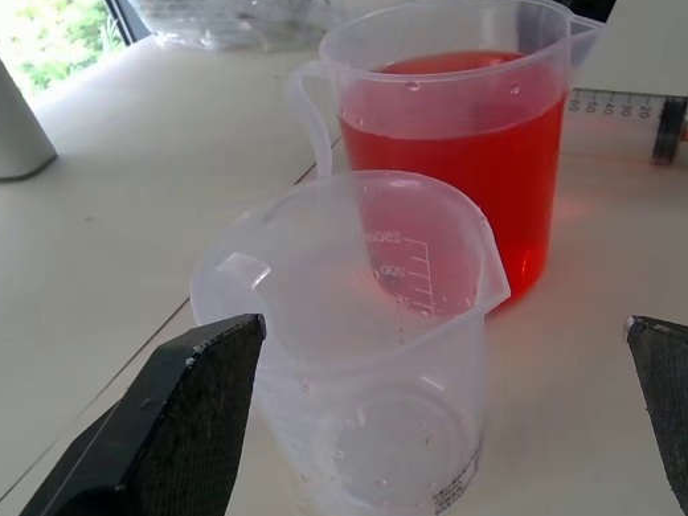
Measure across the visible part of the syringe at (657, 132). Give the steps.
Real size ≈ 3.5 cm
Opposite edges: (655, 163), (661, 96)
Size in the image = √((661 − 655)² + (163 − 96)²) = 67 px
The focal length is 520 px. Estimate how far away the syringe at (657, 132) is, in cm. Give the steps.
Depth = focal length × real size ÷ size in the image = 520 × 3.5 ÷ 67 = 27.2 cm
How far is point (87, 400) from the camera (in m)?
0.222
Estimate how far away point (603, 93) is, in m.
0.281
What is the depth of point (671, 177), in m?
0.273
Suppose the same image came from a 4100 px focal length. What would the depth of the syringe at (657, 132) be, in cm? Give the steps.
Depth = focal length × real size ÷ size in the image = 4100 × 3.5 ÷ 67 = 214.2 cm
